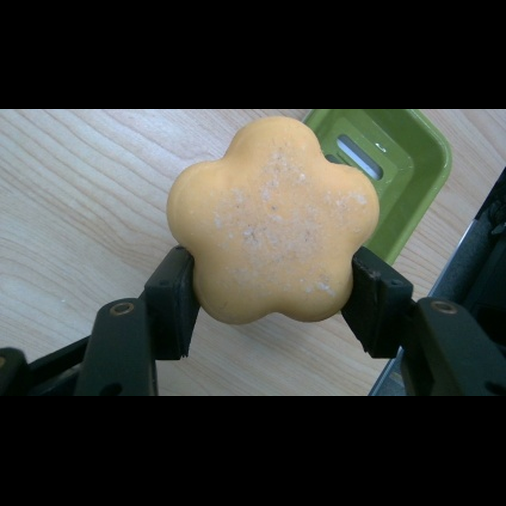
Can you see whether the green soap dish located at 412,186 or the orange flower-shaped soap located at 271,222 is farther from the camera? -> The green soap dish.
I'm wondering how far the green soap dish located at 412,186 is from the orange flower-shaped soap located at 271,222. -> About 5.8 inches.
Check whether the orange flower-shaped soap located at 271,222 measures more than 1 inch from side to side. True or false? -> True.
